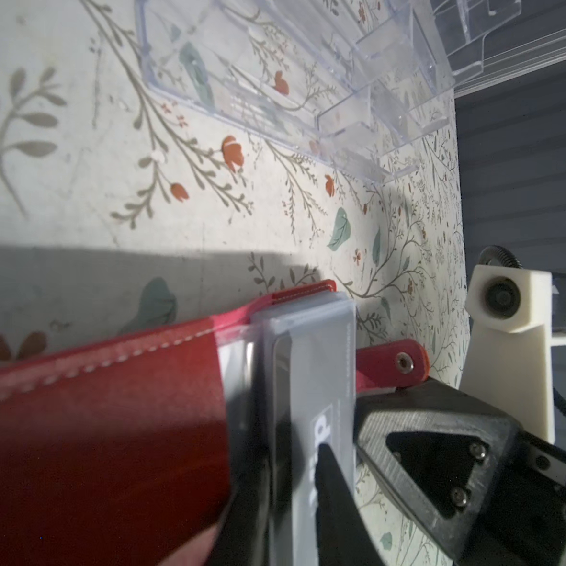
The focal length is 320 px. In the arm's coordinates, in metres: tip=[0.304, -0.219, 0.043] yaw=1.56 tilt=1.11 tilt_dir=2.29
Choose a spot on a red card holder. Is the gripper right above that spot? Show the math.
Red card holder: at (60, 459)
Where the gripper would land: (287, 460)
Gap right in the picture ≈ -0.055 m
Gap up in the picture ≈ 0.012 m
Picture right, in the arm's axes = (cos(yaw), sin(yaw)) = (cos(1.56), sin(1.56)) = (0.011, 1.000)
Picture up, in the arm's axes = (-sin(yaw), cos(yaw)) = (-1.000, 0.011)
Move = gap right × picture right + gap up × picture up = -0.055 × (0.011, 1.000) + 0.012 × (-1.000, 0.011) = (-0.013, -0.055) m
Goal = tip + move = (0.304, -0.219) + (-0.013, -0.055) = (0.291, -0.274) m
Length of the move = √((-0.013)² + (-0.055)²) = 0.057 m
Lined up (within 0.02 m)? 0.057 ≥ 0.02, so no
